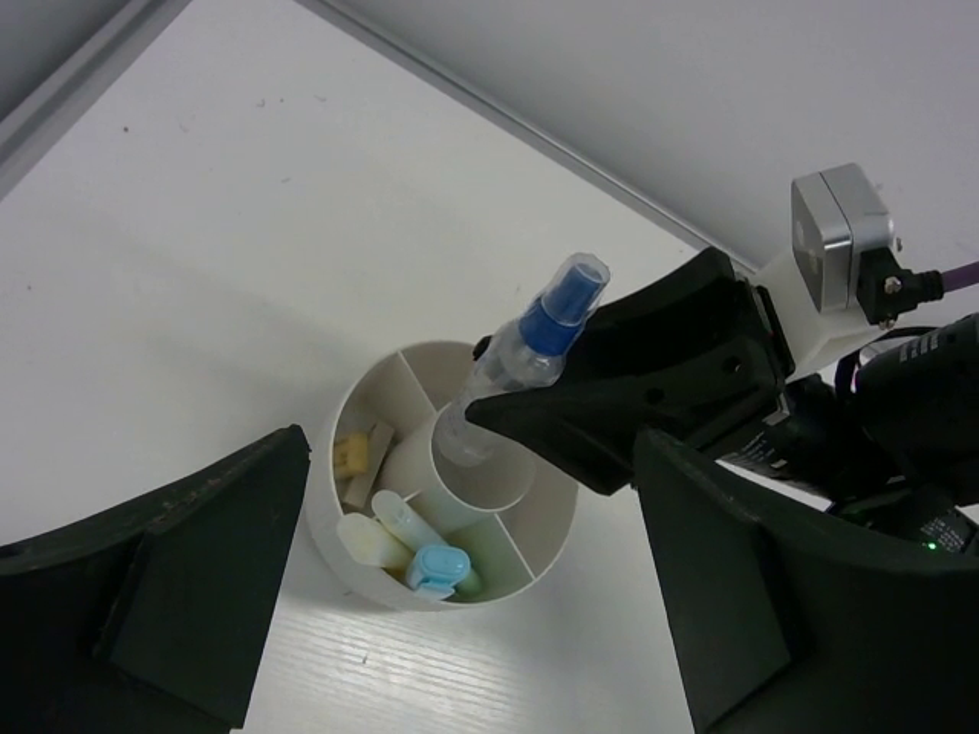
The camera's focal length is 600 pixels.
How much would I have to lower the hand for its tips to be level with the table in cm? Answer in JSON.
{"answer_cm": 25.3}

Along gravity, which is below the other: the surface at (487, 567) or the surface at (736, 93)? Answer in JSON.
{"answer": "surface at (487, 567)"}

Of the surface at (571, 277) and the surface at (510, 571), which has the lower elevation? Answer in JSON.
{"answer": "surface at (510, 571)"}

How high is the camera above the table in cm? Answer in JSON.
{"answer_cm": 38.2}

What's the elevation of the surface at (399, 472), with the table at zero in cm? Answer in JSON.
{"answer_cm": 8.6}

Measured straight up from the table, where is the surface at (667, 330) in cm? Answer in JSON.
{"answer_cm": 20.5}

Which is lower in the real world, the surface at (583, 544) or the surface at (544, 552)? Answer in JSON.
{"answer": "surface at (583, 544)"}

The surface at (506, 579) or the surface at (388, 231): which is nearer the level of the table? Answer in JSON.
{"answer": "surface at (388, 231)"}

